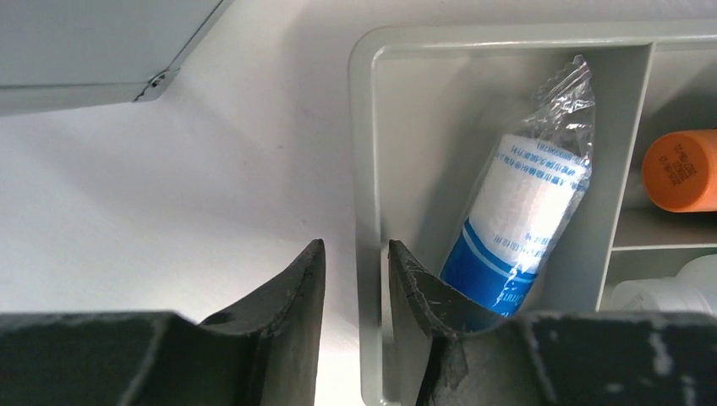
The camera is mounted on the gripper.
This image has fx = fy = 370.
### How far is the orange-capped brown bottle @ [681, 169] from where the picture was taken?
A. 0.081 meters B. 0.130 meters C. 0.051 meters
B

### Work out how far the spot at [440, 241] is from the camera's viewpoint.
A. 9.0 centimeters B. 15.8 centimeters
B

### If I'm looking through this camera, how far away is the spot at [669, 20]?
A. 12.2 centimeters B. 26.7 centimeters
A

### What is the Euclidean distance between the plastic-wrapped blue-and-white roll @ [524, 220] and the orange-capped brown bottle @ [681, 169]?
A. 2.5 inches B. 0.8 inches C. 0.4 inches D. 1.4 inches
A

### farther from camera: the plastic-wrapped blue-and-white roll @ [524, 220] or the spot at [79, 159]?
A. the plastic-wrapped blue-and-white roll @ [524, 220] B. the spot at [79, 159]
B

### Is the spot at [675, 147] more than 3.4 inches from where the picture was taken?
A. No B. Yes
B

